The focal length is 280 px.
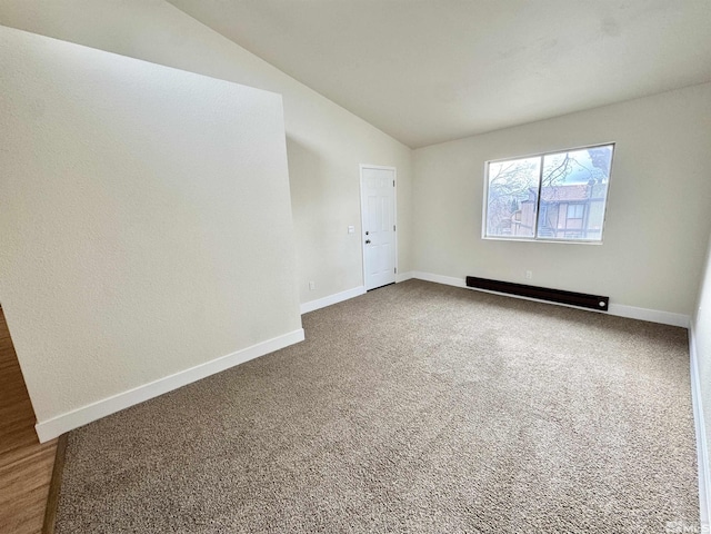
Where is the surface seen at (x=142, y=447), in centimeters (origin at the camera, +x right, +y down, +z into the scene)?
(-139, 118, 183)

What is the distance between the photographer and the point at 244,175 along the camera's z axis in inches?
104

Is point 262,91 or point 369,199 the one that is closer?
point 262,91

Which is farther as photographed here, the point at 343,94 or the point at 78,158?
the point at 343,94

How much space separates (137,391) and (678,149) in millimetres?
5607

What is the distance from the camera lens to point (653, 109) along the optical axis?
2.98 m

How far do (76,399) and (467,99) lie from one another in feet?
15.7

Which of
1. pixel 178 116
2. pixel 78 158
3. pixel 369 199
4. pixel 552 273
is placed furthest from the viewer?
pixel 369 199

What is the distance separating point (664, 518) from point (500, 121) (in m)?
4.16

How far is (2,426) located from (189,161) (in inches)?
94.9

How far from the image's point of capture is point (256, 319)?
2.86 metres

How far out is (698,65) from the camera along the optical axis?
97.4 inches

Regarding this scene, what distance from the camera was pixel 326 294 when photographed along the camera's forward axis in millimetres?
4395

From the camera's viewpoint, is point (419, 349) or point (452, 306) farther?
point (452, 306)

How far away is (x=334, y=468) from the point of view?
160cm

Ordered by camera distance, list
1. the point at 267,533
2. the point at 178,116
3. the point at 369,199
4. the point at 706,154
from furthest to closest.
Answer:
the point at 369,199 → the point at 706,154 → the point at 178,116 → the point at 267,533

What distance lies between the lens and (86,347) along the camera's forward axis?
2051 mm

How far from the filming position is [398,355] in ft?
9.26

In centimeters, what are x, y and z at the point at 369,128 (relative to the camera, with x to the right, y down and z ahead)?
(23, -229, 463)

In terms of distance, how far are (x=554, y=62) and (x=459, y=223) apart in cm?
253

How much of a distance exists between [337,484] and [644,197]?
4.20 meters

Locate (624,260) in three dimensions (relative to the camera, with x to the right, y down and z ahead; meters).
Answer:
(3.23, -0.07, 3.36)

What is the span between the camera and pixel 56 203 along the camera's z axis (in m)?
1.88
